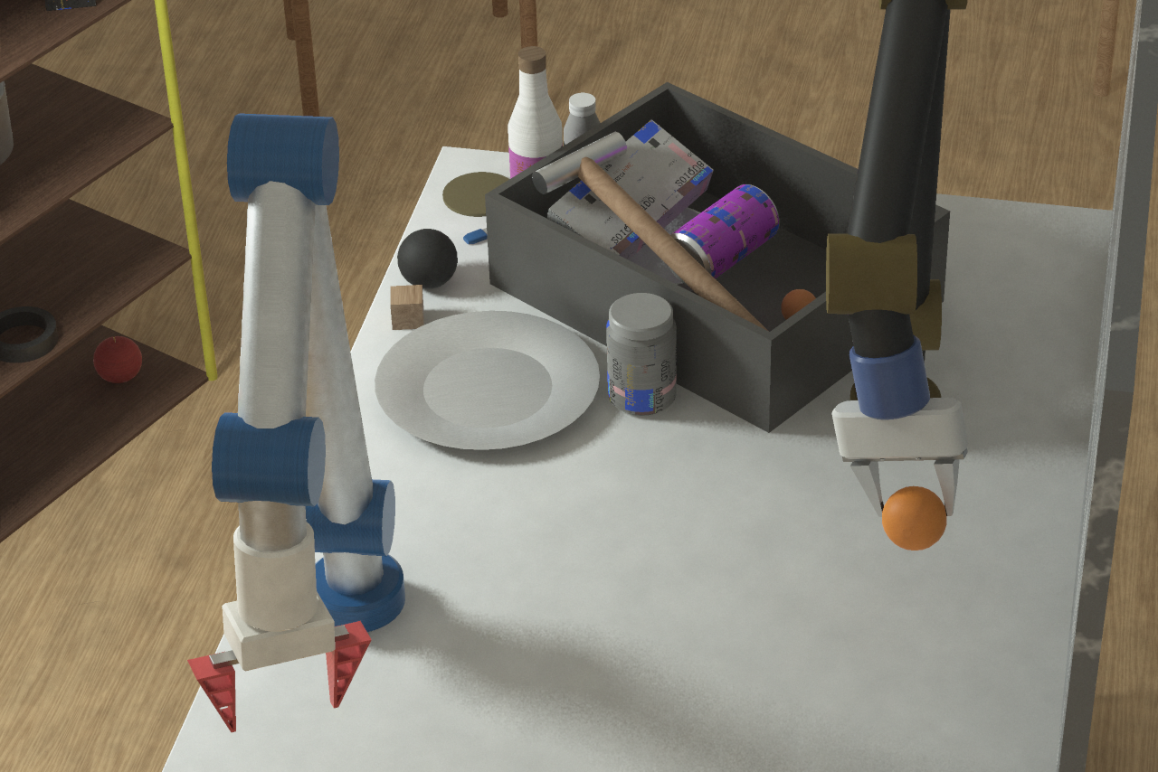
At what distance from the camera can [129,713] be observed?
3640 mm

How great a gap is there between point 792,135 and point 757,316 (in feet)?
5.817

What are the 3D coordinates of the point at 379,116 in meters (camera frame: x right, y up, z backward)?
(-0.348, 0.472, -4.779)

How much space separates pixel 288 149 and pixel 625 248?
0.817m

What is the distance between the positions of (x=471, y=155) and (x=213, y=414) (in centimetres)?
104.1

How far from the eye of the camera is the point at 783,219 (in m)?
3.092

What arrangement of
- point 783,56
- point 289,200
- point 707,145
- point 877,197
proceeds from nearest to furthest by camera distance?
point 289,200 < point 877,197 < point 707,145 < point 783,56

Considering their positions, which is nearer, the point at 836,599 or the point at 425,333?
the point at 836,599

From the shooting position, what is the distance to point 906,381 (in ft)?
7.999

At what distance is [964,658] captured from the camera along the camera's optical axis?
2552 millimetres

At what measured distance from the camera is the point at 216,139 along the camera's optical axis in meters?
4.733

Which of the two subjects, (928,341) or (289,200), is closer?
(289,200)

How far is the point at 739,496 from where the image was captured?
2.741 metres

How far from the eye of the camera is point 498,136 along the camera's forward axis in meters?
4.718

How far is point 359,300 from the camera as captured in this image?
435.4 centimetres

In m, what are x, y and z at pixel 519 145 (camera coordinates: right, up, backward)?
(-0.065, 0.266, -3.020)

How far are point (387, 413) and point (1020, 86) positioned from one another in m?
2.265
